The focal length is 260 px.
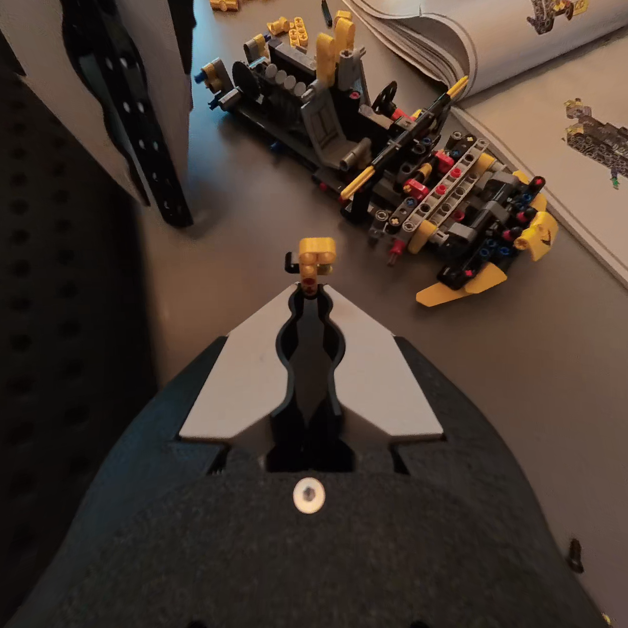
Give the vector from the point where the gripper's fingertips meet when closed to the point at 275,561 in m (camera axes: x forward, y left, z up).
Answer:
(-0.110, 0.005, -0.054)

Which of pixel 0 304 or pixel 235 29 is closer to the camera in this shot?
pixel 0 304

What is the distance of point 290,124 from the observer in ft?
0.618

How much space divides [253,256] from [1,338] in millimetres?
133

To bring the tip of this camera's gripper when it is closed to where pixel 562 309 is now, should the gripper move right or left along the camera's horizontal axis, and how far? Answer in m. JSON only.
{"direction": "right", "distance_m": 0.150}

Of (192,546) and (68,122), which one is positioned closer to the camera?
(192,546)

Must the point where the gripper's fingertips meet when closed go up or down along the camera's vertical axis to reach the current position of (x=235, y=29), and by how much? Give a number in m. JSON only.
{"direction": "up", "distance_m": 0.239}

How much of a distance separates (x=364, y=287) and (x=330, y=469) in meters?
0.103

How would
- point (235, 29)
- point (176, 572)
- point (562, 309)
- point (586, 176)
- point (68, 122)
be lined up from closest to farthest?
point (176, 572) → point (68, 122) → point (562, 309) → point (586, 176) → point (235, 29)

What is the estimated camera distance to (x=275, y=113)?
191 mm

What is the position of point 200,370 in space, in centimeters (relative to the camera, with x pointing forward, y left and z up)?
(8.2, 3.5, -1.7)

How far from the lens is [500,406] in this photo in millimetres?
143

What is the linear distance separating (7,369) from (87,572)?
0.144 metres

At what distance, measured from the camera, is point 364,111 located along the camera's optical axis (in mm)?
156

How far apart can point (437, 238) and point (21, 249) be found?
23.1 centimetres

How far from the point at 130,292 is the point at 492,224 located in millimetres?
208

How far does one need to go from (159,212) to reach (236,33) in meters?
0.192

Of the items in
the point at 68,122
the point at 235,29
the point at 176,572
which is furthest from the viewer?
the point at 235,29

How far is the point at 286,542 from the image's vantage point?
1.72 inches

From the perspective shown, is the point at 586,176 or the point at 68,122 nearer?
the point at 68,122

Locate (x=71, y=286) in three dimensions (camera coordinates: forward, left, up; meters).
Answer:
(0.141, 0.130, 0.015)

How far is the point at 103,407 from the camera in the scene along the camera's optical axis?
0.124 m

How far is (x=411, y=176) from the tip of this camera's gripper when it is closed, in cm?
9.1

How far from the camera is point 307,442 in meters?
0.138

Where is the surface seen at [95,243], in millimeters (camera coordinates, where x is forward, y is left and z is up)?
(151, 125, 41)

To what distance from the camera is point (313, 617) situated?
3.7 centimetres

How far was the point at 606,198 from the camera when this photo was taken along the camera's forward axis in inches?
7.06
